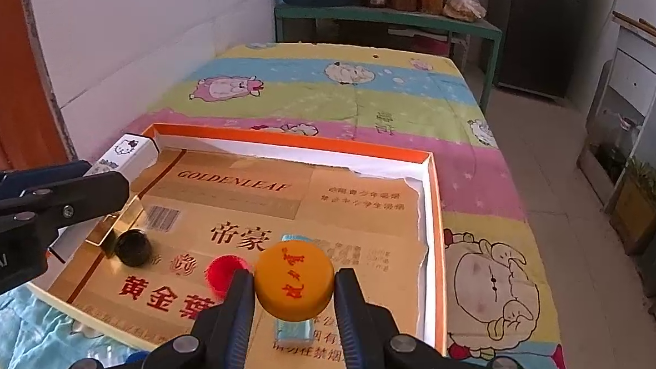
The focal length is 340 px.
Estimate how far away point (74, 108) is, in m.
0.344
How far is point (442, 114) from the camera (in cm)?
43.7
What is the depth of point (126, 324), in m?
0.205
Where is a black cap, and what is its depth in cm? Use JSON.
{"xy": [134, 247], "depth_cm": 24.4}
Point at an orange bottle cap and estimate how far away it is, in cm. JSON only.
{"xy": [294, 274], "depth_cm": 11.9}
